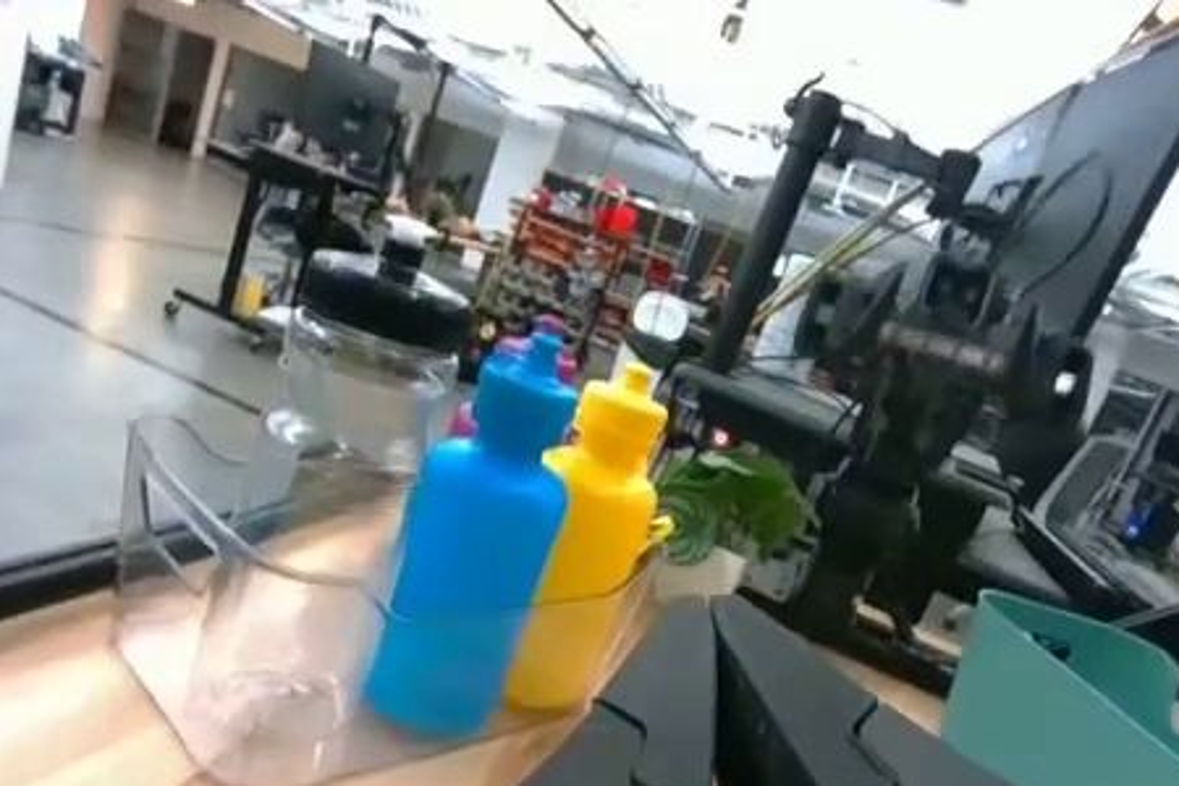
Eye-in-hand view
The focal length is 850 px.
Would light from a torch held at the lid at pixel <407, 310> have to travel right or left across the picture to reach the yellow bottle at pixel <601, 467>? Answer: Right.
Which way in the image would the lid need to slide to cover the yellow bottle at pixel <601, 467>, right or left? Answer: Right.
